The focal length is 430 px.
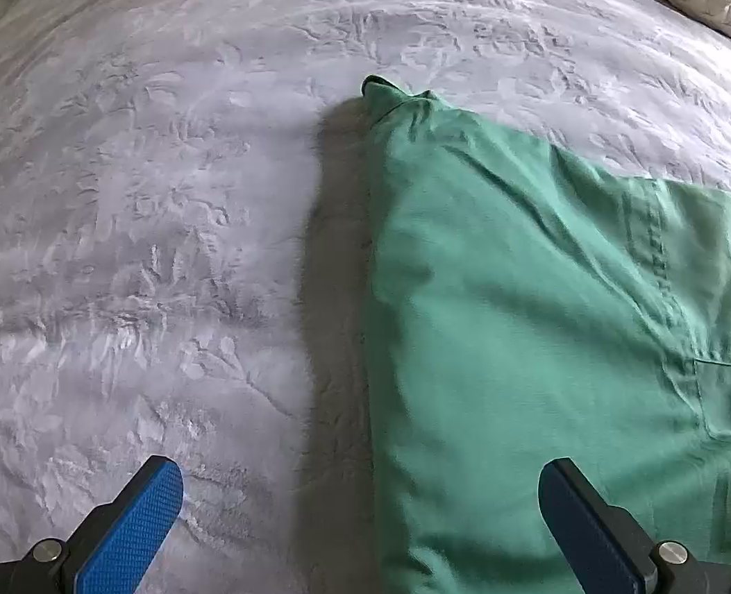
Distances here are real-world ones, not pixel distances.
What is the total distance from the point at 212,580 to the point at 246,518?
0.046m

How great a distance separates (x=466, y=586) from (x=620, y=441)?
0.104 meters

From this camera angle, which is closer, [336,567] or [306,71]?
[336,567]

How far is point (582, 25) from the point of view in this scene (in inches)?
13.20

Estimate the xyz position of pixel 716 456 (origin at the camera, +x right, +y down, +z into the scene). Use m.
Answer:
(0.183, 0.077, 0.155)

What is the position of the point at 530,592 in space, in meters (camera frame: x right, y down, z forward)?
(0.076, 0.130, 0.149)

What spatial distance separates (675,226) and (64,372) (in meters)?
0.413

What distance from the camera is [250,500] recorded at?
0.698 feet

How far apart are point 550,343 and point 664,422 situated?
82 millimetres

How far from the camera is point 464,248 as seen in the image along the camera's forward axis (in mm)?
213

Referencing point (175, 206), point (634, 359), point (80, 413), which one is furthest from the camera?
point (175, 206)

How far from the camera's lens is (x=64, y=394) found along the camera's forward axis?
0.777 ft

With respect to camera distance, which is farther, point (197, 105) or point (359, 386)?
point (197, 105)

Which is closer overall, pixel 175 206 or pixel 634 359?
pixel 634 359

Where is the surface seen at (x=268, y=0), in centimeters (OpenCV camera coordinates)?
(-10.4, -33.0, 38.3)

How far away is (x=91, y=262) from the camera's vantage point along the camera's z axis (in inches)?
10.87

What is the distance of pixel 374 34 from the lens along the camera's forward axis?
1.109ft

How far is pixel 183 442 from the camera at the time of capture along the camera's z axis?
0.738 feet

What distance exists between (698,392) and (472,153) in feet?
0.618

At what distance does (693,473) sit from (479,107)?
281mm

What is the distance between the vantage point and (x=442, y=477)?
0.554 ft

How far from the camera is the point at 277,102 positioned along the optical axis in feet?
1.052

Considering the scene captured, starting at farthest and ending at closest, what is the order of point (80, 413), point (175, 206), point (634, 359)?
point (175, 206)
point (80, 413)
point (634, 359)
